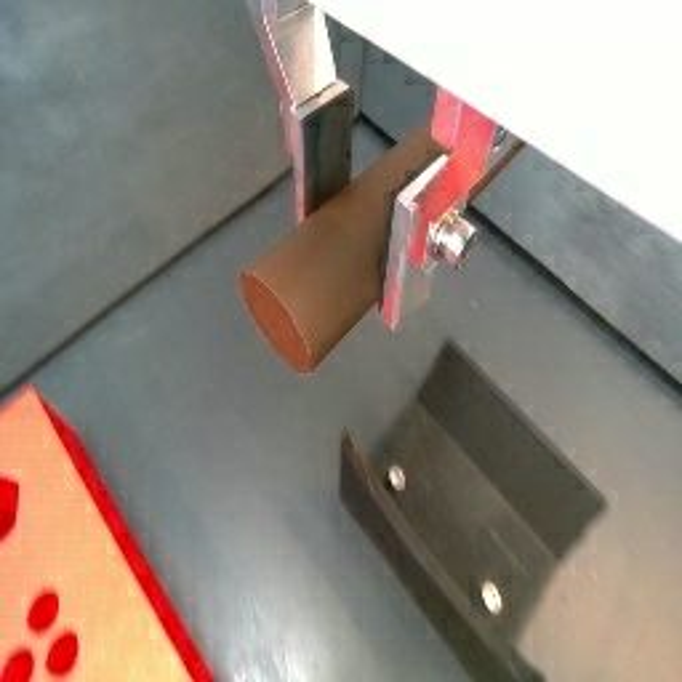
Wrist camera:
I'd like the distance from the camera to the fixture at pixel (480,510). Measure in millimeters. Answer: about 268 mm
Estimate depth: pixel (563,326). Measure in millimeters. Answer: about 335 mm
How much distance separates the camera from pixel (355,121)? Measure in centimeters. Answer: about 44.1 cm
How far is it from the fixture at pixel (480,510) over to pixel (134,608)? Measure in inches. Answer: about 8.1 in
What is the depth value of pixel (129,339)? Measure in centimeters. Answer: about 32.8 cm
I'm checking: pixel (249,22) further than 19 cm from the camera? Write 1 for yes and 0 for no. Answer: 1
